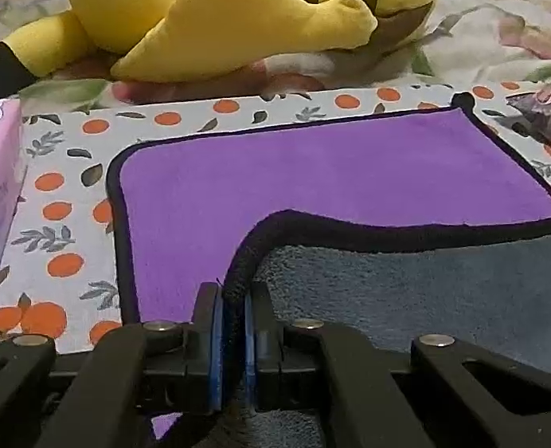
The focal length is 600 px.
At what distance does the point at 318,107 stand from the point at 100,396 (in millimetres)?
432

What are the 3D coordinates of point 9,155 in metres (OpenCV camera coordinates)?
(-0.164, -0.040, 0.339)

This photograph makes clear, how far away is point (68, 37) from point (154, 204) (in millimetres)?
291

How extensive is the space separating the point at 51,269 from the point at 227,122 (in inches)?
7.81

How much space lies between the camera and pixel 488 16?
28.91 inches

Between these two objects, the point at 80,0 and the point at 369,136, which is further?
the point at 80,0

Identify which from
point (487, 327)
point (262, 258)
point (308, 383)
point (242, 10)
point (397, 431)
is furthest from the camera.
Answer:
point (242, 10)

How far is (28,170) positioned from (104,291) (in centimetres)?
14.2

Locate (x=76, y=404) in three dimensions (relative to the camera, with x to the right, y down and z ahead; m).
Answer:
(-0.027, 0.025, 0.075)

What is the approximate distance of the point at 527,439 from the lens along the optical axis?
0.067 metres

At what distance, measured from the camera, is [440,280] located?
20.4 cm

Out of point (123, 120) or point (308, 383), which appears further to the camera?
point (123, 120)

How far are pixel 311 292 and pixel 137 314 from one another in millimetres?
147

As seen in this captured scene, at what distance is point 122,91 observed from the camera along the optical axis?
0.523m

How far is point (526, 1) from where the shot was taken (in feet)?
2.698

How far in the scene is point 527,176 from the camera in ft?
1.359

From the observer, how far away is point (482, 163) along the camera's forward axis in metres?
0.426

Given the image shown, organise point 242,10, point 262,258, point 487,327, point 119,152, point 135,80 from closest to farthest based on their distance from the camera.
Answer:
point 262,258 → point 487,327 → point 119,152 → point 242,10 → point 135,80

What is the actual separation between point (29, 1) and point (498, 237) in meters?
0.729

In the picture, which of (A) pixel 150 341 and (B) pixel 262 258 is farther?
(B) pixel 262 258

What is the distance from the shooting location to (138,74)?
1.699ft

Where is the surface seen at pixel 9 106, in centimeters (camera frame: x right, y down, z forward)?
(-17.4, -7.5, 35.6)

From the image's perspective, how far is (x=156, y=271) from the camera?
321mm
